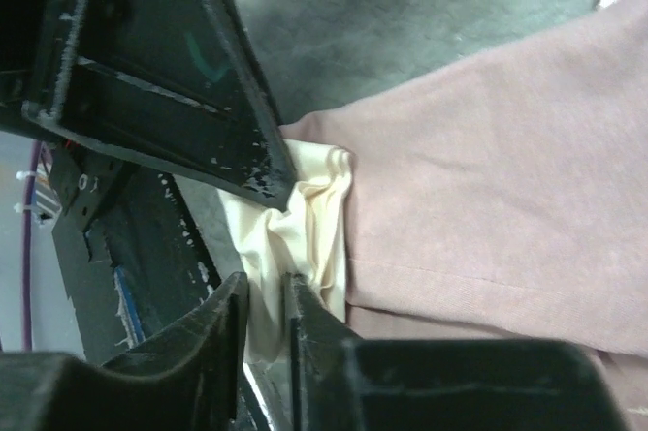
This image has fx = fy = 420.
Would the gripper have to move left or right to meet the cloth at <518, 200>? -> right
